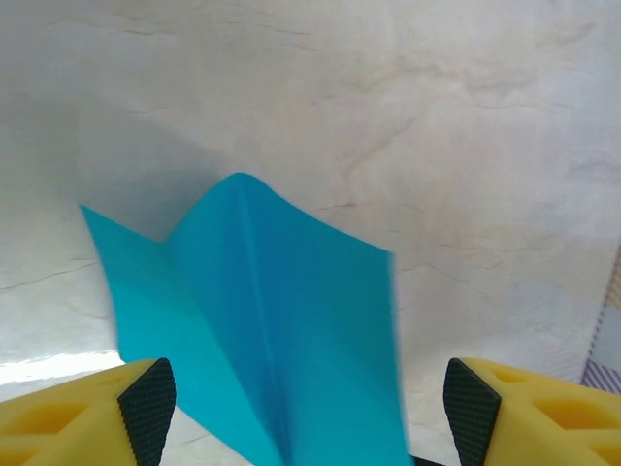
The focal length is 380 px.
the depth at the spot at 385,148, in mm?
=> 216
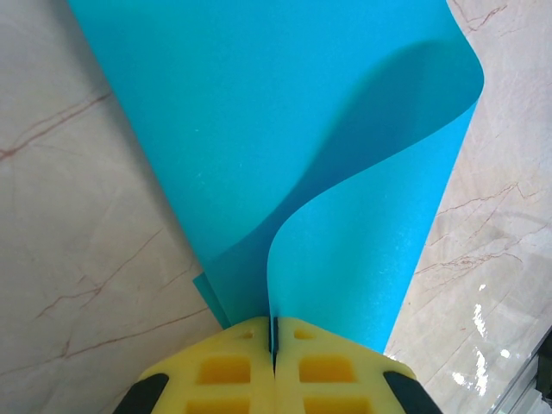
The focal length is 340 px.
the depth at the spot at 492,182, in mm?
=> 150
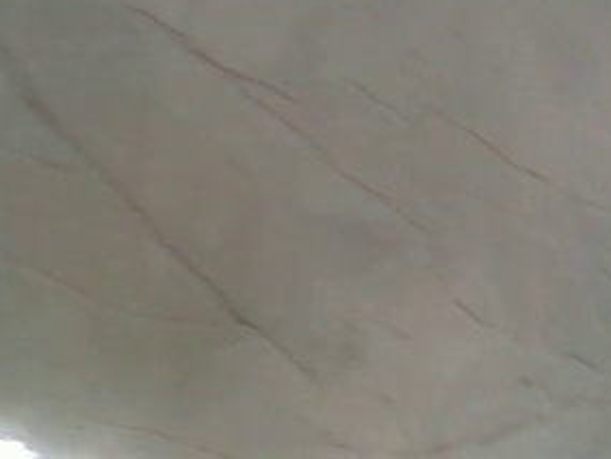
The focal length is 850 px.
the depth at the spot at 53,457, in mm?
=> 115
